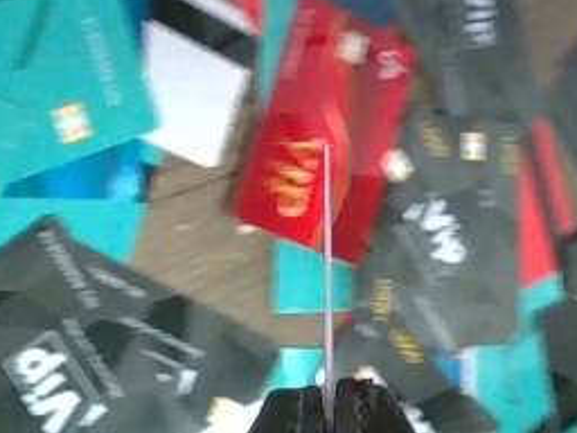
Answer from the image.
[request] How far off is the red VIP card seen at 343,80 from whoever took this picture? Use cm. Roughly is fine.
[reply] The red VIP card seen at 343,80 sits about 32 cm away.
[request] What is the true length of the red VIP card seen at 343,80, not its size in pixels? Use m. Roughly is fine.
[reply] Approximately 0.08 m.
